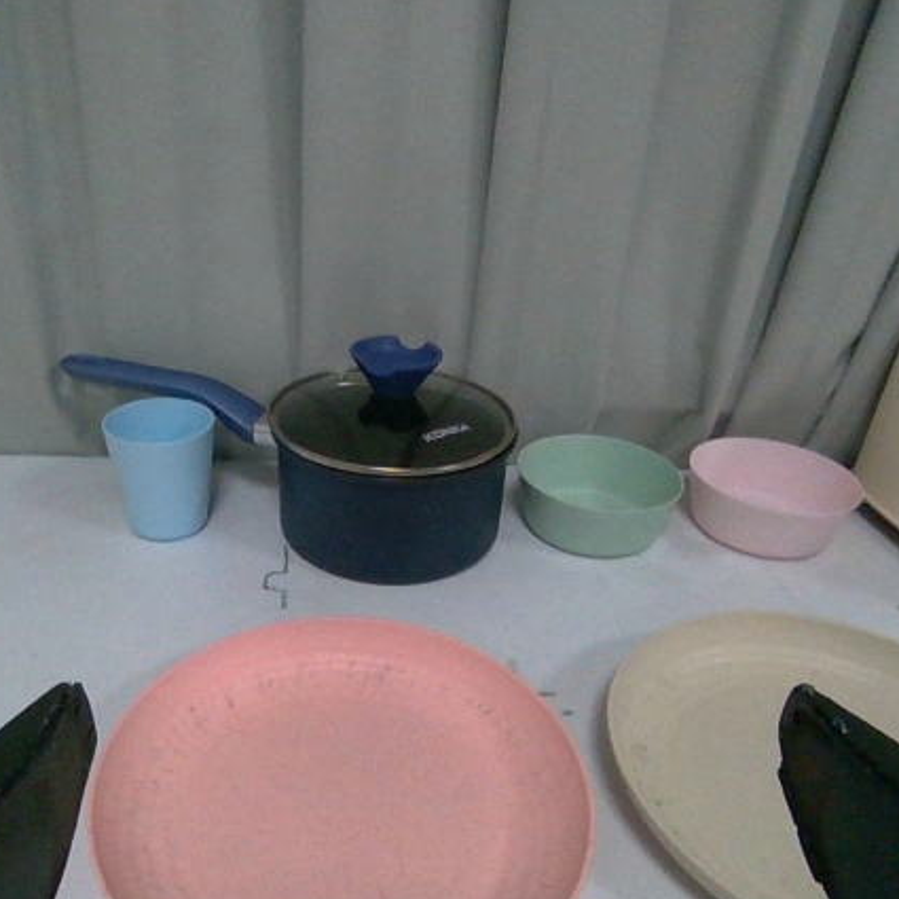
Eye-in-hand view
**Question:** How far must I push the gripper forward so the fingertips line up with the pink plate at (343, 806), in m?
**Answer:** 0.207

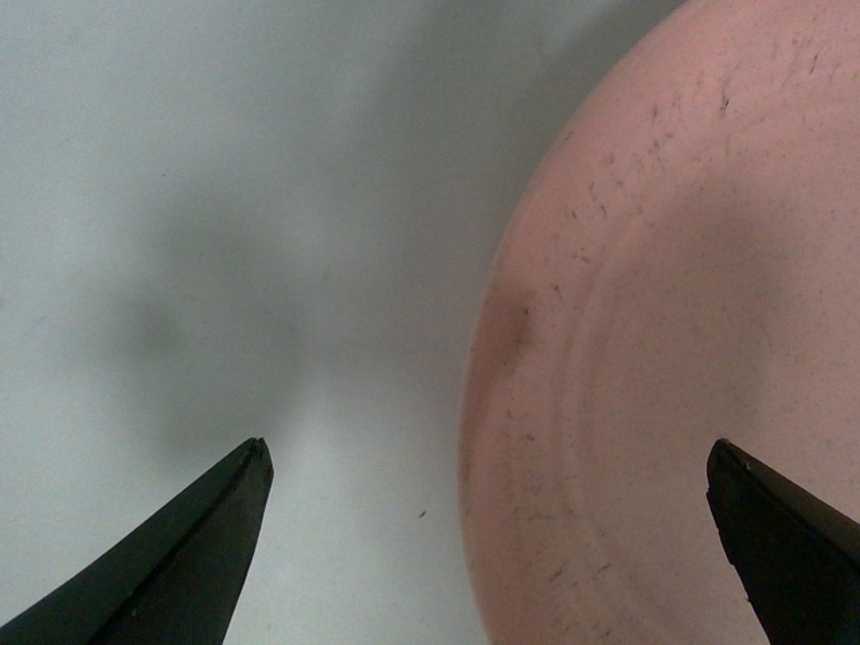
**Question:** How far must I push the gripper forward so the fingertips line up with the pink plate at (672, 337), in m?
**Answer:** 0.038

